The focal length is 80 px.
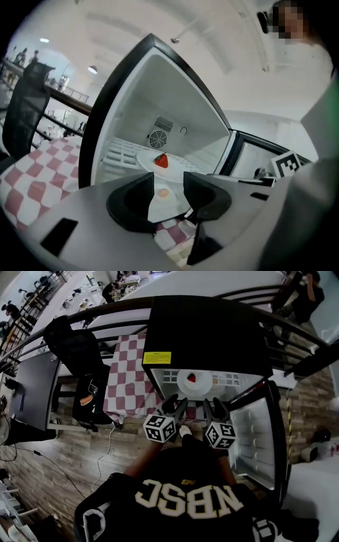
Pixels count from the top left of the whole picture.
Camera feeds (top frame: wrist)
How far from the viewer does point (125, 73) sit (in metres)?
0.078

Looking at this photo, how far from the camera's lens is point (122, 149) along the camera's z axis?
0.617ft

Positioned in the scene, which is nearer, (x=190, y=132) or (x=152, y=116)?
(x=152, y=116)

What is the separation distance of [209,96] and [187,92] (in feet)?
0.157

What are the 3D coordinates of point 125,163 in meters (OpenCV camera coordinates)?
(-0.086, 0.056, 0.142)

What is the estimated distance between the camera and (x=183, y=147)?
43.8 cm

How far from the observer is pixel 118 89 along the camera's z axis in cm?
8.0

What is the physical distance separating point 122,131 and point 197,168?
0.346 meters

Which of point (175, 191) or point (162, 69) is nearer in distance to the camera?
point (162, 69)

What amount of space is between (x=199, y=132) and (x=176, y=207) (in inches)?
15.10

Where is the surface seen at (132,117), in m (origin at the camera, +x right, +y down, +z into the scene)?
(-0.134, -0.063, 0.278)

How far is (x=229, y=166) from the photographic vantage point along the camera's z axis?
24.2 centimetres

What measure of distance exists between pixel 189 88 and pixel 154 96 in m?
0.135

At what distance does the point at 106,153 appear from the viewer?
0.131m

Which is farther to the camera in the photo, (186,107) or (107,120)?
(186,107)

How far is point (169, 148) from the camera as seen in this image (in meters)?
0.397

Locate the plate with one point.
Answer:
(150, 158)

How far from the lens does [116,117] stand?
0.359ft
